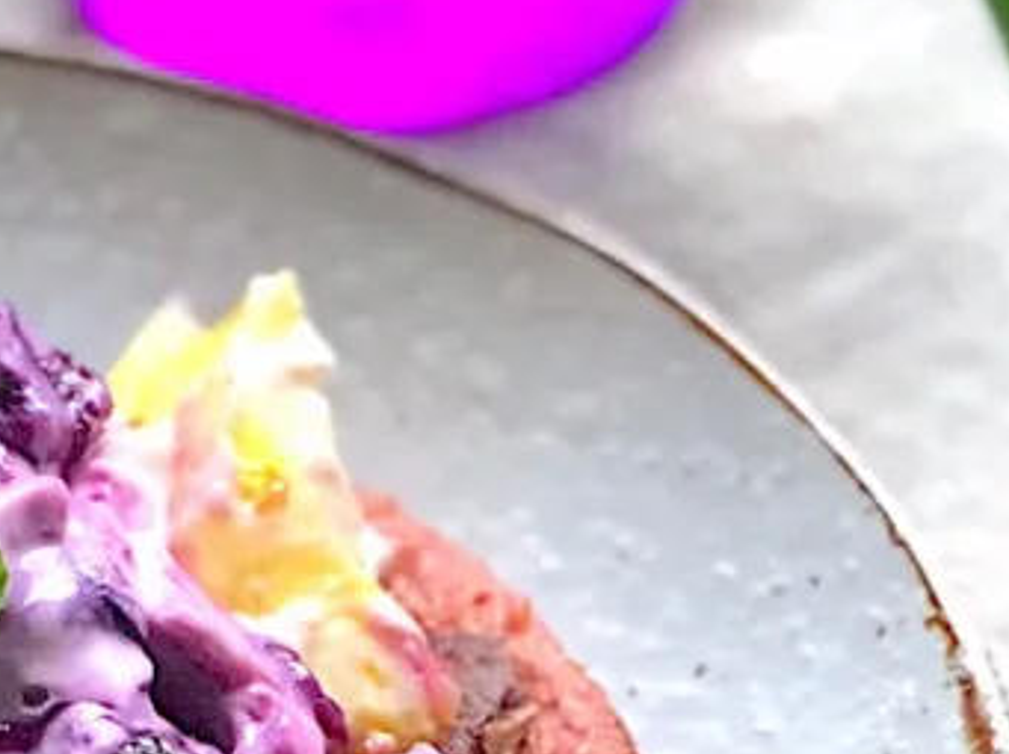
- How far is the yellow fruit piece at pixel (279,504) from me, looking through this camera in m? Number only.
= 0.578
